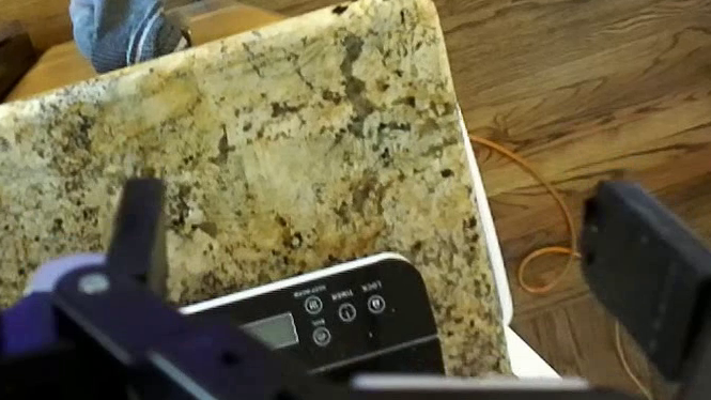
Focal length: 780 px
Looking through the camera, pixel (557, 31) is about 171.7 cm away.
Looking through the camera, pixel (137, 296) is about 11.2 cm away.
Looking through the camera, pixel (454, 335) is about 72.5 cm away.
Looking through the camera, pixel (20, 114) is about 56.1 cm away.
